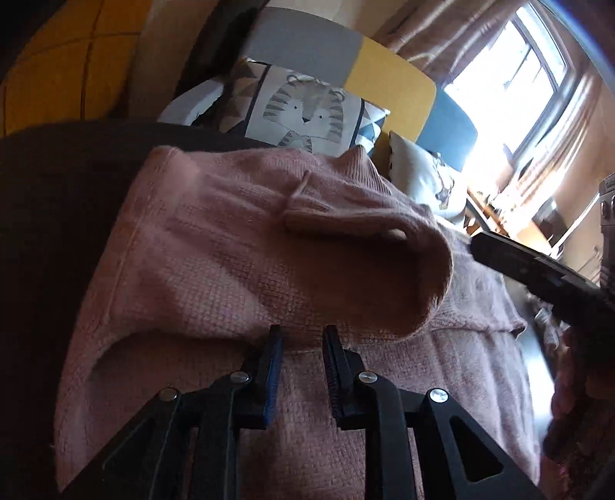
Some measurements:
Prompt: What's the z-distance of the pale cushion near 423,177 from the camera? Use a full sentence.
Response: From the viewpoint of this photo, the pale cushion near 423,177 is 28 inches away.

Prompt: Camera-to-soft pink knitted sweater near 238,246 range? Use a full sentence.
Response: In camera coordinates, the soft pink knitted sweater near 238,246 has a depth of 6 inches.

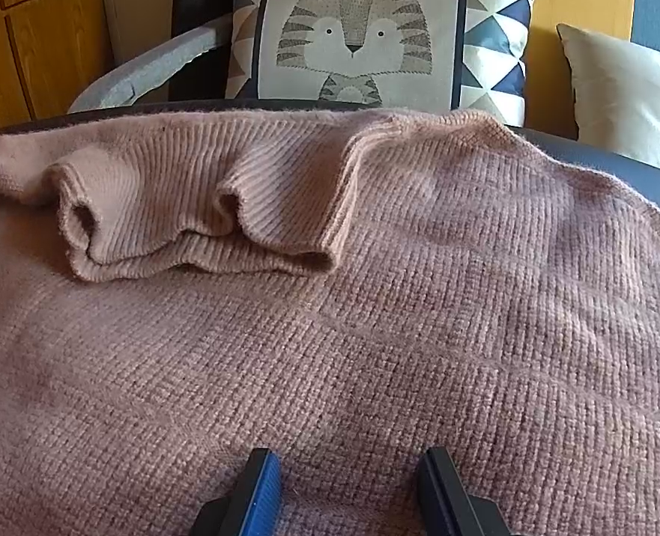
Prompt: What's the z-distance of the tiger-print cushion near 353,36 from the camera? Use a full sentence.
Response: From the viewpoint of this photo, the tiger-print cushion near 353,36 is 27 inches away.

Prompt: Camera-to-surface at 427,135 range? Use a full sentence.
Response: In camera coordinates, the surface at 427,135 has a depth of 10 inches.

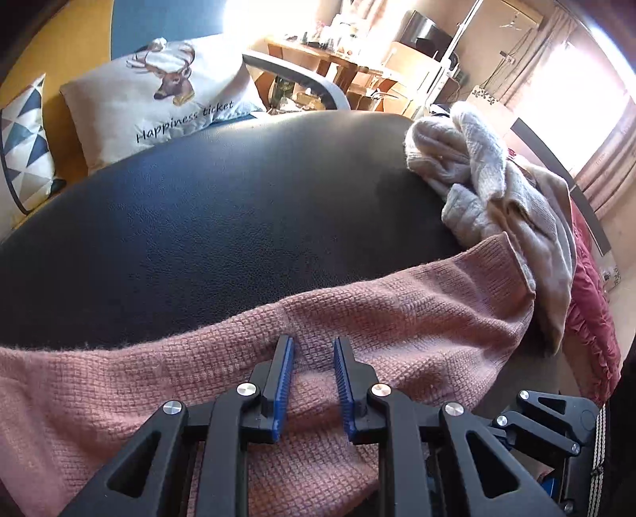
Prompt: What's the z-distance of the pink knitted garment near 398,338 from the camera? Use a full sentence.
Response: From the viewpoint of this photo, the pink knitted garment near 398,338 is 5 inches away.

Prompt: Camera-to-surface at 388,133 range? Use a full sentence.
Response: In camera coordinates, the surface at 388,133 has a depth of 13 inches.

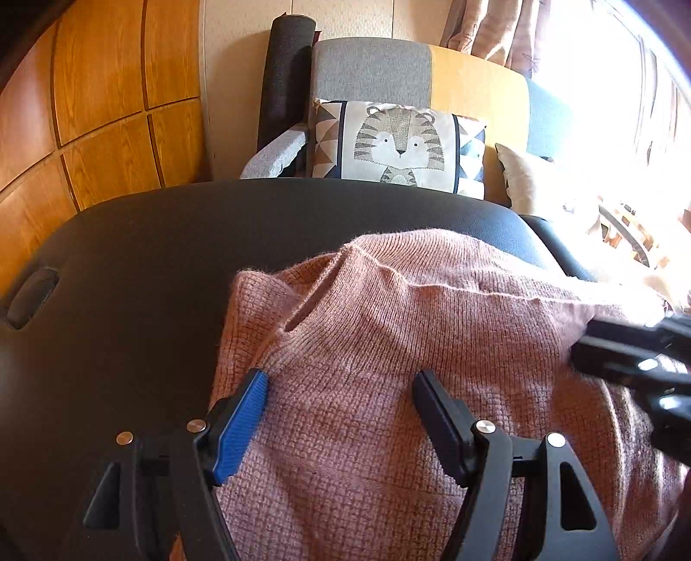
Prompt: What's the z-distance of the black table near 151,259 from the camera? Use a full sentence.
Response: From the viewpoint of this photo, the black table near 151,259 is 9 inches away.

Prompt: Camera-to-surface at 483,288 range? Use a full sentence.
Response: In camera coordinates, the surface at 483,288 has a depth of 6 inches.

